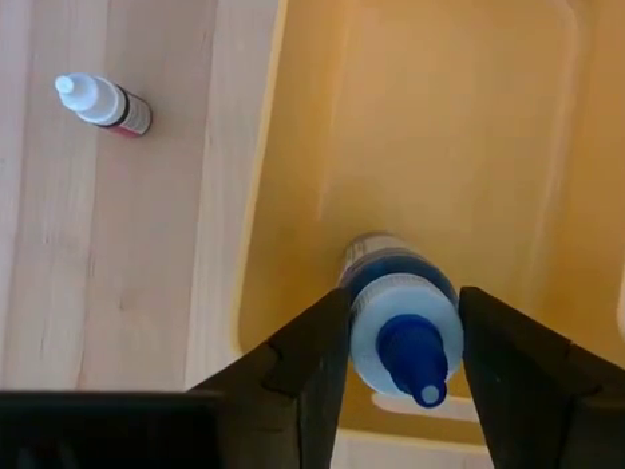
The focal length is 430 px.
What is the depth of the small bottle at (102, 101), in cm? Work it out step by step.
Physical span ≈ 1.7 cm
Opposite edges: (92, 123), (112, 83)
Apparent span = √((112 − 92)² + (123 − 83)²) = 45 px
Distance = focal length × physical span ÷ apparent span = 430 × 1.7 ÷ 45 = 16.2 cm
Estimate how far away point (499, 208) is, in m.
0.208
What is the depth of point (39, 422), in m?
0.034
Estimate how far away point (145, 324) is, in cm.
20.0
